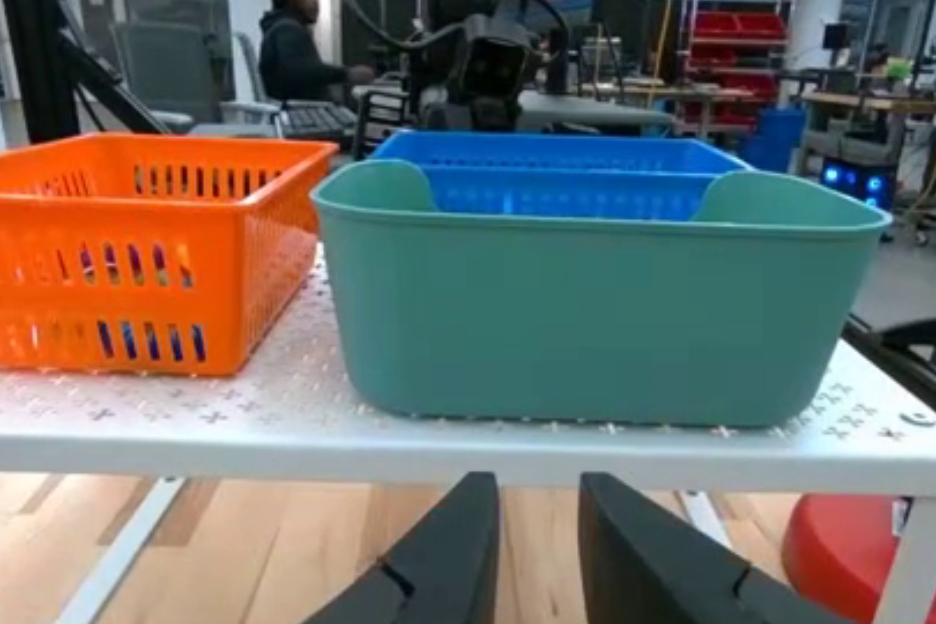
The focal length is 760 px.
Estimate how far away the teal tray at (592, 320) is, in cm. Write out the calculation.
Actual span: about 13.4 cm
Edges: (333, 285), (850, 302)
Span in the image = sqrt((850 - 333)^2 + (302 - 285)^2) = 517 px
Distance = focal length * actual span / span in the image = 760 * 13.4 / 517 = 19.7 cm
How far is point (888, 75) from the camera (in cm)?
477.9
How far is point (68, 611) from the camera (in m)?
0.328
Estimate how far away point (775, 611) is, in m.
0.065
